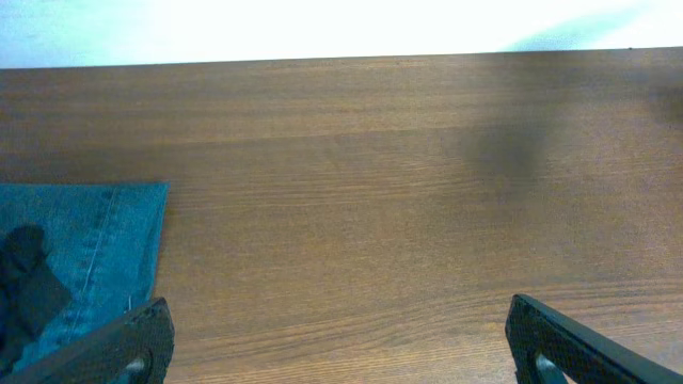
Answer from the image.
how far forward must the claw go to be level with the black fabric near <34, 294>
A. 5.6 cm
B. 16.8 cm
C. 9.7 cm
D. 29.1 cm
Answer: B
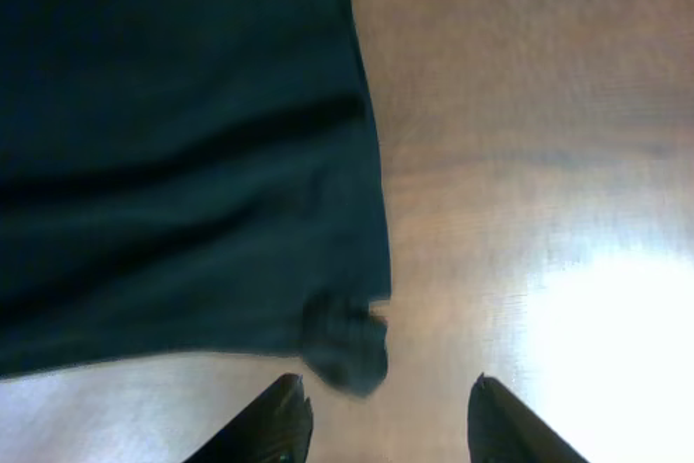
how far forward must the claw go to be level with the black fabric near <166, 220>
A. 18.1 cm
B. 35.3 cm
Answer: A
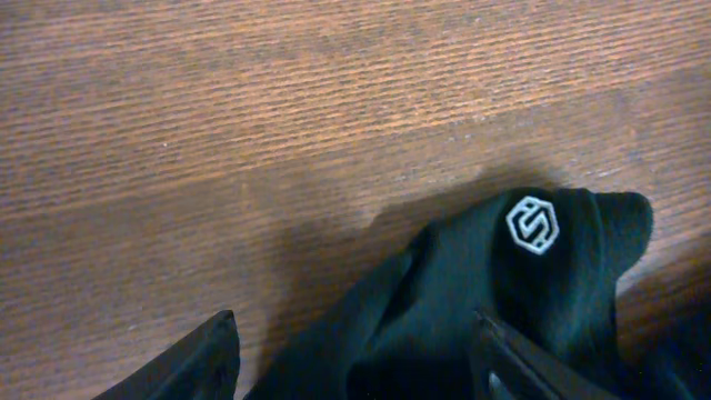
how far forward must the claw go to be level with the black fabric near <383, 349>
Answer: 1.5 cm
